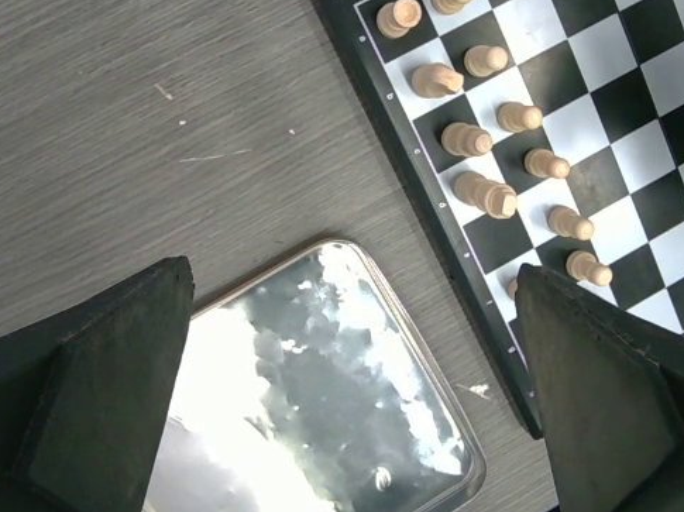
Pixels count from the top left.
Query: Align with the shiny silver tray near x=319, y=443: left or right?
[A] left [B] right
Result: [A]
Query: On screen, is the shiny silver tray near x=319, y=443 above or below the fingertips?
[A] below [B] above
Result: [A]
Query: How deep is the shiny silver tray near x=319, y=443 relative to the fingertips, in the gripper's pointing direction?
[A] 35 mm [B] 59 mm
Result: [A]
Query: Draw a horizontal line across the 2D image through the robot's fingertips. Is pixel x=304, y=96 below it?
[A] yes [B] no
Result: [B]
